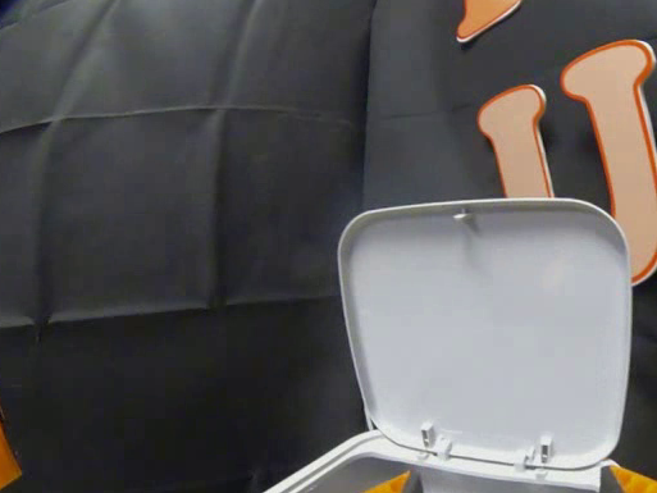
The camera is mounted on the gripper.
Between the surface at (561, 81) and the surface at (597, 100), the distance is 67 mm.
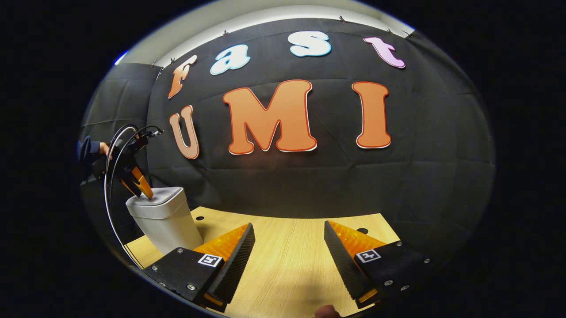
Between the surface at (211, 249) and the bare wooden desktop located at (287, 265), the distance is 396 mm.
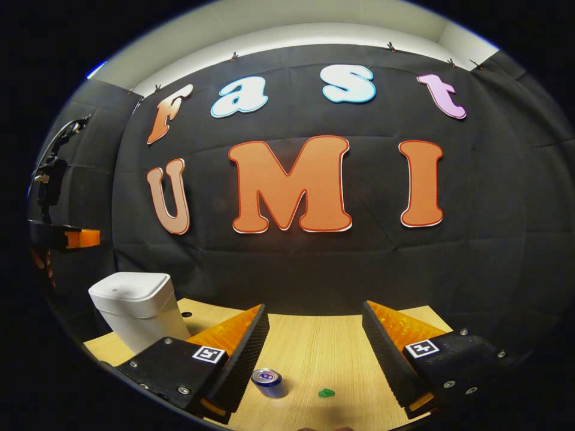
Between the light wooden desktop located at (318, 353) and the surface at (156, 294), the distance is 450 mm.
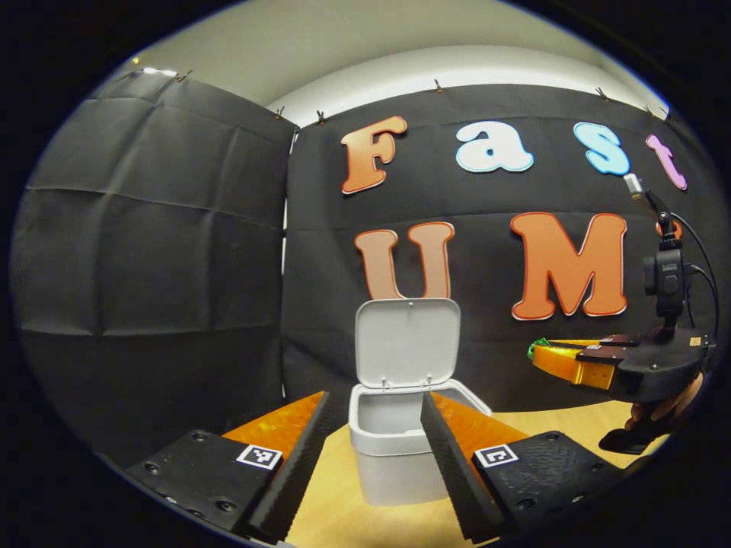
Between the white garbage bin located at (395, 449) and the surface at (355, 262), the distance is 700 mm.
